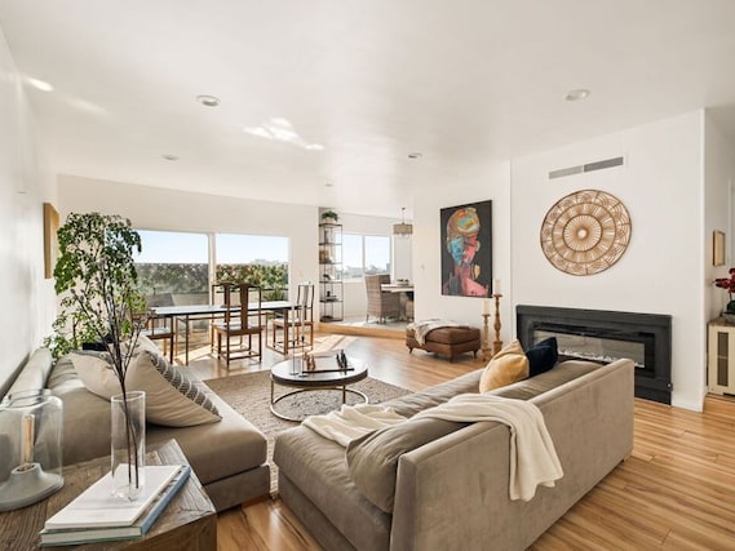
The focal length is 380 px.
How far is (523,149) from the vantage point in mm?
4198

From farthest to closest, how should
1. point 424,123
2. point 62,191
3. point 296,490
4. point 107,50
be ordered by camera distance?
point 62,191 > point 424,123 > point 107,50 > point 296,490

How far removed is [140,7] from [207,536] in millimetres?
2409

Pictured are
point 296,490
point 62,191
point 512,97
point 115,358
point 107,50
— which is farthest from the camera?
point 62,191

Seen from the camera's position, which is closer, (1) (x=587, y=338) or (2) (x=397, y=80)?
(2) (x=397, y=80)

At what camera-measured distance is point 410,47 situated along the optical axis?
7.58 ft

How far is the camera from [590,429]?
197cm

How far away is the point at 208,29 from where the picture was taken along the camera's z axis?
2196 millimetres

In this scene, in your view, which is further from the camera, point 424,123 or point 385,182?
point 385,182

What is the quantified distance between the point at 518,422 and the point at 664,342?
282 cm

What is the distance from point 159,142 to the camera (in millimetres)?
4195

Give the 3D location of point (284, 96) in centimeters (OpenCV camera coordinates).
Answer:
(-63, -139, 301)

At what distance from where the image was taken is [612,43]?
2.23 metres

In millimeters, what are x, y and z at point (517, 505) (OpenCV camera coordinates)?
(613, 937, 1536)

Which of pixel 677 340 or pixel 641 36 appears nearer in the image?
pixel 641 36

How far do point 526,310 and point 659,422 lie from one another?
170 cm

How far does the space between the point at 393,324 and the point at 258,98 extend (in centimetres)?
566

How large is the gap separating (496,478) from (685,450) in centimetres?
208

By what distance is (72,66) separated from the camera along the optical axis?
2663 mm

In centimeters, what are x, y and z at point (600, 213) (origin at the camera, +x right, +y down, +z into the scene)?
(237, -63, 379)

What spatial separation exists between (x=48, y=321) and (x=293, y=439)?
3842 millimetres

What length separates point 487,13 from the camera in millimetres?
1996

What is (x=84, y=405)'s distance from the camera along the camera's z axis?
194 cm
